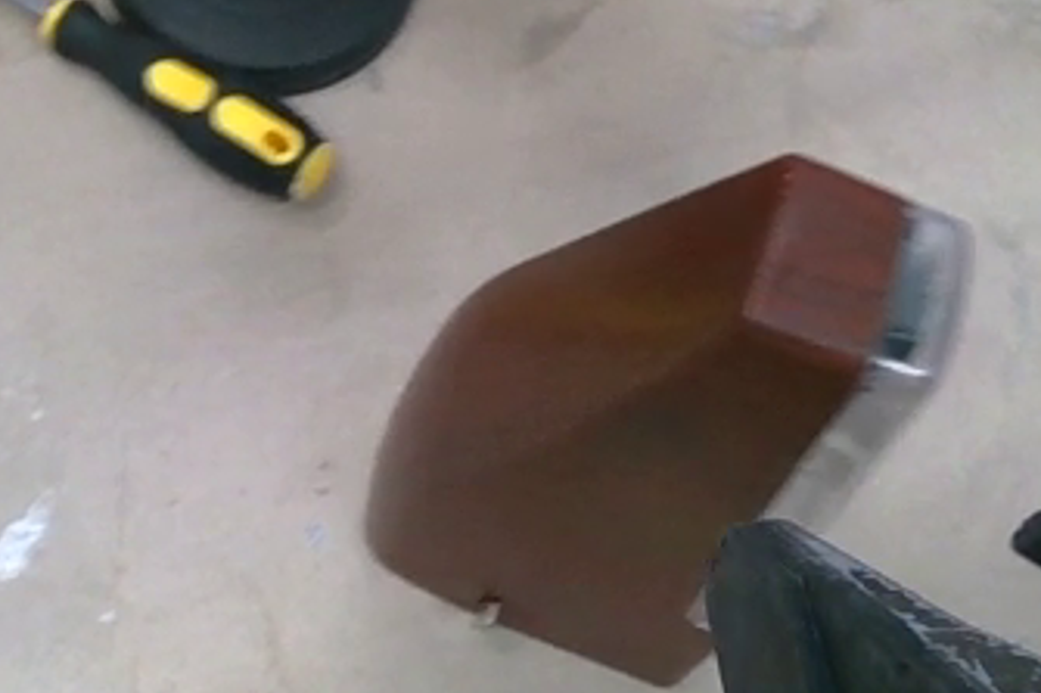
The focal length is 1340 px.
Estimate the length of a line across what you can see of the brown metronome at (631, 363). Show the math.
True size: about 8.8 cm
Edges: (512, 269), (825, 515)
Size in pixels = sqrt((825 - 512)^2 + (515 - 269)^2) = 398 px
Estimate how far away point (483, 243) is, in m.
0.441
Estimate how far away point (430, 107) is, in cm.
45.4
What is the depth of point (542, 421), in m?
0.292
